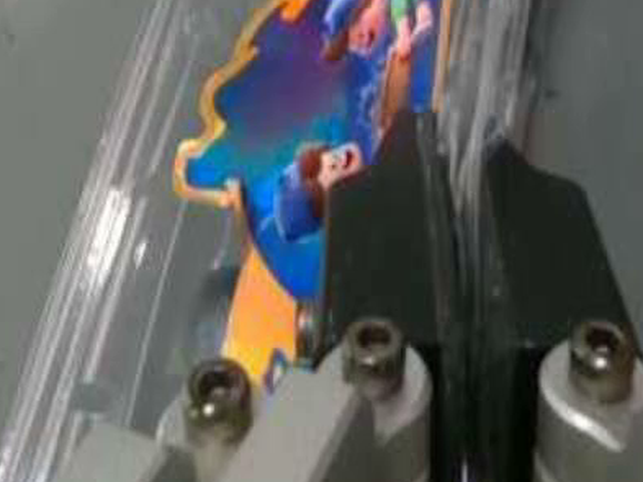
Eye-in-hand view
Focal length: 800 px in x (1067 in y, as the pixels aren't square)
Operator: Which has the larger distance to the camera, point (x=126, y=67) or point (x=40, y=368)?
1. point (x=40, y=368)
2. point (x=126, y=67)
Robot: 2
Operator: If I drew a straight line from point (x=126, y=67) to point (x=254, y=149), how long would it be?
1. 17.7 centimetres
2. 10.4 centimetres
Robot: 2
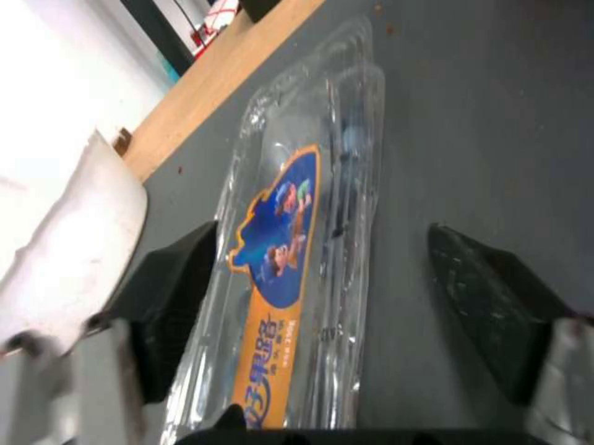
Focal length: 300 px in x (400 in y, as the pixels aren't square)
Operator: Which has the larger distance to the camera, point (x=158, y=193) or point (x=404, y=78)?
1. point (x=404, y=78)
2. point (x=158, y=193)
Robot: 2
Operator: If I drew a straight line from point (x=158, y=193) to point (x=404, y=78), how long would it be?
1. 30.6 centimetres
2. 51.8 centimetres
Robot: 1
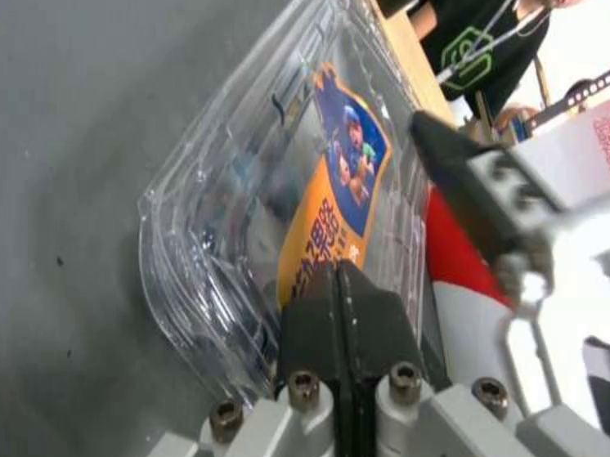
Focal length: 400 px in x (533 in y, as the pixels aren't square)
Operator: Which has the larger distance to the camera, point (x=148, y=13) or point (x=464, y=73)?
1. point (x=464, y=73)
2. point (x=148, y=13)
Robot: 1
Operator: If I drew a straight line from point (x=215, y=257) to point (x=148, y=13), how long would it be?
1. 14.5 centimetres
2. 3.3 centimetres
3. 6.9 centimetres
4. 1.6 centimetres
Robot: 3
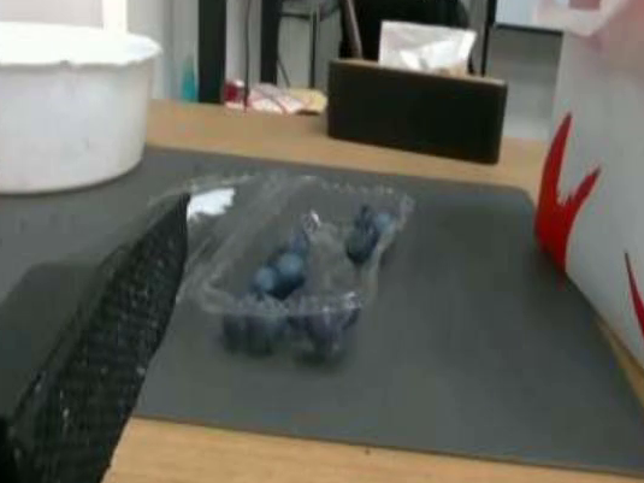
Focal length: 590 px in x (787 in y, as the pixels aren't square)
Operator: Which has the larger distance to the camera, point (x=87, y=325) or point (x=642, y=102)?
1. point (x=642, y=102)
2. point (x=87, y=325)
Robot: 1
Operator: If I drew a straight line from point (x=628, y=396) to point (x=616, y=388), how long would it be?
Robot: 0.8 centimetres
